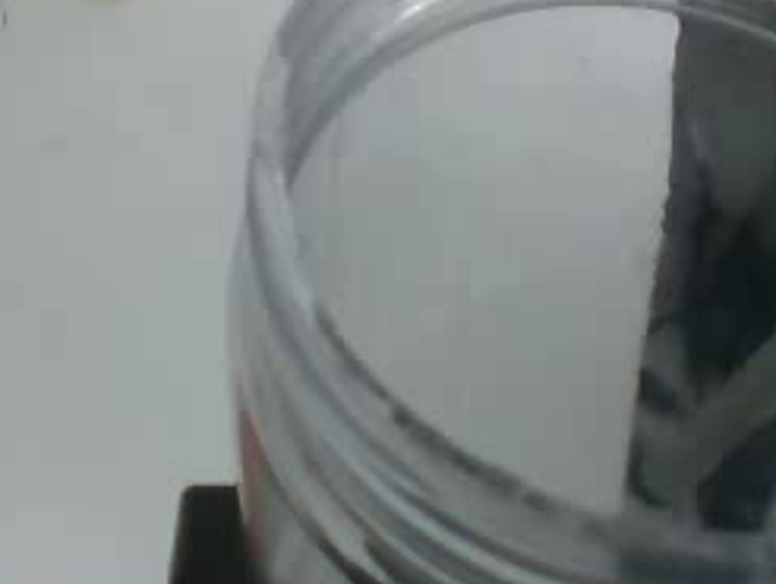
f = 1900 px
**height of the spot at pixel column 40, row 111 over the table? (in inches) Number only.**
0.0

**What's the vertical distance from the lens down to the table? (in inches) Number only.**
16.2

